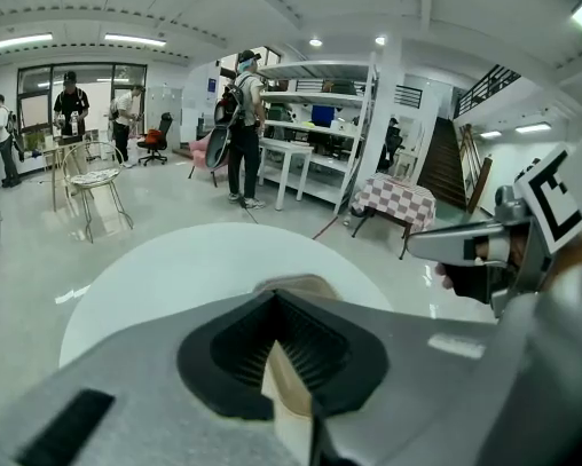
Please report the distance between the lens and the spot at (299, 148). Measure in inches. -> Around 70.9 in.
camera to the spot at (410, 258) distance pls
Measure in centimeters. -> The camera is 169.5 cm from the spot at (410, 258).
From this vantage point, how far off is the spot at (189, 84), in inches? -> Approximately 123.8 in.
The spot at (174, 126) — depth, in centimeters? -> It's roughly 336.6 cm from the lens.
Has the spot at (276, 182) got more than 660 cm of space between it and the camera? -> no
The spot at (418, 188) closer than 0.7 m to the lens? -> no
